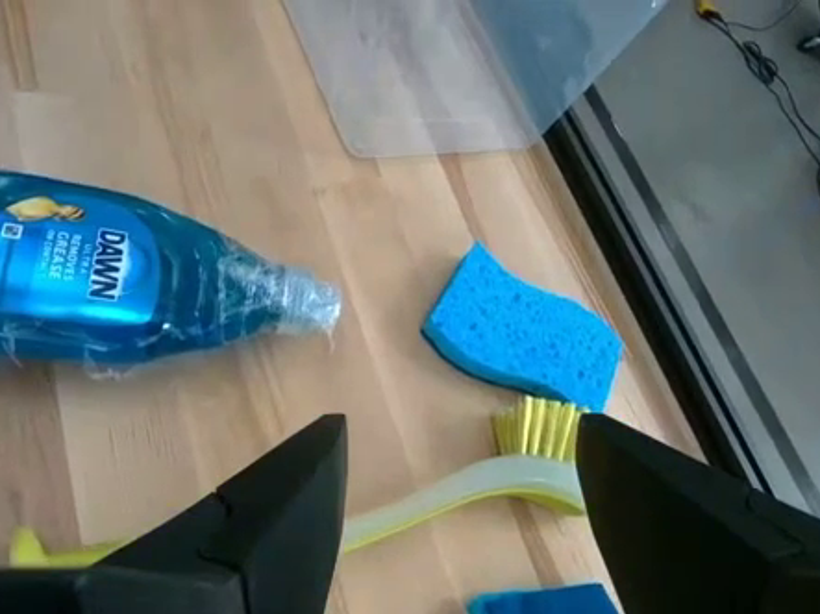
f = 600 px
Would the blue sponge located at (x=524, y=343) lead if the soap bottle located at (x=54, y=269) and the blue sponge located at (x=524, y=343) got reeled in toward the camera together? no
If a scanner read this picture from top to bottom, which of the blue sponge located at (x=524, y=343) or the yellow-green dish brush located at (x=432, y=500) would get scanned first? the blue sponge
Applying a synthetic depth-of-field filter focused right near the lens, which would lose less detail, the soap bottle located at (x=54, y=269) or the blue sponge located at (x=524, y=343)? the soap bottle
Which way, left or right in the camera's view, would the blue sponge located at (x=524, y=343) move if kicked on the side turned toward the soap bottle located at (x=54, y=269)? right
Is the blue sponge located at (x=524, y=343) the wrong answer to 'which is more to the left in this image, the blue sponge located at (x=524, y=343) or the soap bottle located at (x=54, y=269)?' yes
